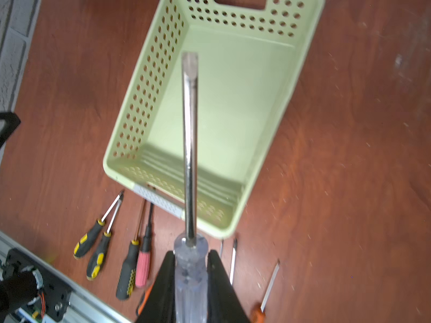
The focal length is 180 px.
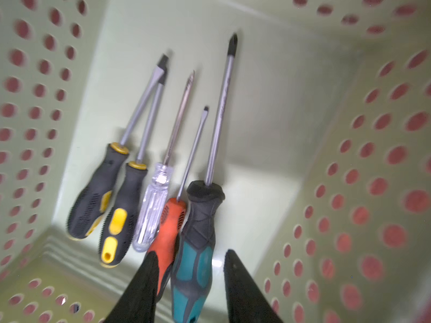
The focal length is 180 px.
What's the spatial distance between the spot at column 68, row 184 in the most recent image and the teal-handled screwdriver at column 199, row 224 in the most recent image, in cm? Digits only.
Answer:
12.9
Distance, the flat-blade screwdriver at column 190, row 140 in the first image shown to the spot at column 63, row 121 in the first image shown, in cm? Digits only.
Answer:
47.1
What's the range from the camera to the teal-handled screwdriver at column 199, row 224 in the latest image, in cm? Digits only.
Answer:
13.5
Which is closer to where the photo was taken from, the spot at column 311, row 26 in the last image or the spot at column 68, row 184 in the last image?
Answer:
spot at column 311, row 26 in the last image
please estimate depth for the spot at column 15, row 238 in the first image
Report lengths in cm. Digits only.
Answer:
38.4
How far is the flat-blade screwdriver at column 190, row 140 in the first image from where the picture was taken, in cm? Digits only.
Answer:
6.1
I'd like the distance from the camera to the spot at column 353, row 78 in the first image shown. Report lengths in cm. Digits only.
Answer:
28.6
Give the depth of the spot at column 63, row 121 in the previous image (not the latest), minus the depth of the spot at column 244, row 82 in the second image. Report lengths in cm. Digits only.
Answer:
23.9
